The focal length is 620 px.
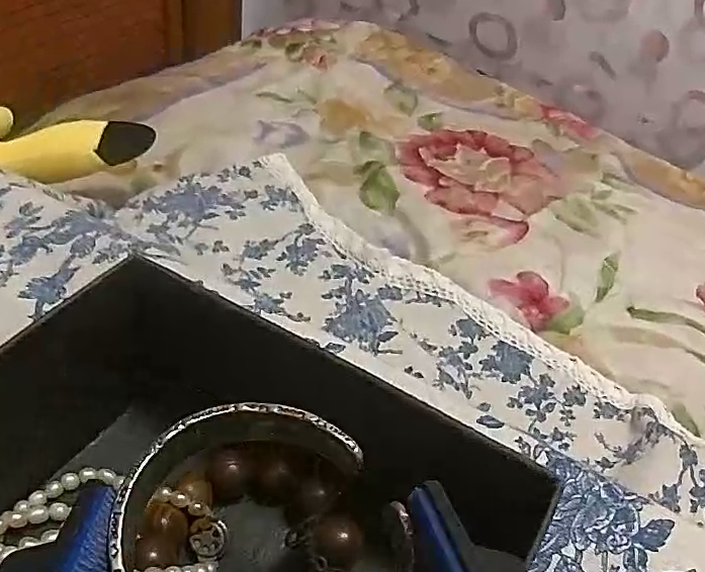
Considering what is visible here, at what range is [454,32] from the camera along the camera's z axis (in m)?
1.859

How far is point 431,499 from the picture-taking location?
107mm

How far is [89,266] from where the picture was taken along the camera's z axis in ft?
0.815

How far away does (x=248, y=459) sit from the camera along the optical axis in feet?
0.561

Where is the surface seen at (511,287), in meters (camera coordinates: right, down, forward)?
(0.190, 0.000, 0.728)

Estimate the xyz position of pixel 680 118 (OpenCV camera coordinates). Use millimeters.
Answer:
(995, -513, 1646)

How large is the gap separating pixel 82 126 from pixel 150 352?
492 mm

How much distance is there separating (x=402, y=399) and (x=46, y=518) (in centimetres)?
10.8

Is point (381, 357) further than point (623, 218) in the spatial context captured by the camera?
No

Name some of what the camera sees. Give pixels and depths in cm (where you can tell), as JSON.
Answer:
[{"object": "pearl strand", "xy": [24, 519]}, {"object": "black jewelry box", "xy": [24, 407], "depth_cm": 14.7}, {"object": "silver bangle", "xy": [266, 550]}]

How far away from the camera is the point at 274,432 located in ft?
0.447

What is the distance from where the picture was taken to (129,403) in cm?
18.8

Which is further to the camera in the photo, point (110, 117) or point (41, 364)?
point (110, 117)

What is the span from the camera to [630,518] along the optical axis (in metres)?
0.185

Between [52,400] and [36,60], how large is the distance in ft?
3.095

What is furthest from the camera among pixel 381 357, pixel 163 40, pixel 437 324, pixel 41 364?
pixel 163 40

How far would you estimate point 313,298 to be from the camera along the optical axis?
56.5 cm

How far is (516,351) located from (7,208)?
1.643 feet
